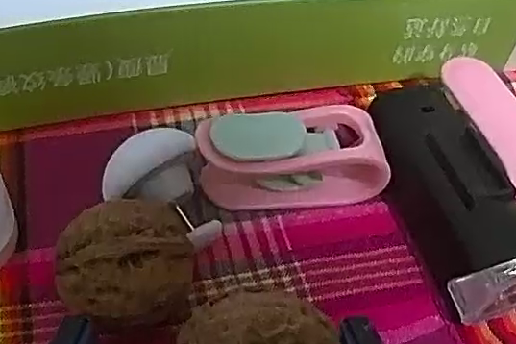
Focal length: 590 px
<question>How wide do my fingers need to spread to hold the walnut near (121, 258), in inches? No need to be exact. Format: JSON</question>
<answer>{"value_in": 1}</answer>
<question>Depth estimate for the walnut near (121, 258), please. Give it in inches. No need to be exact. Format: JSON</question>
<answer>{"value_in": 5}</answer>
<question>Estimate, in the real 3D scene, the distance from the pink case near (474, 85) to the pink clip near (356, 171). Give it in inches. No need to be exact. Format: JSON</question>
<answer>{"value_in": 2}</answer>
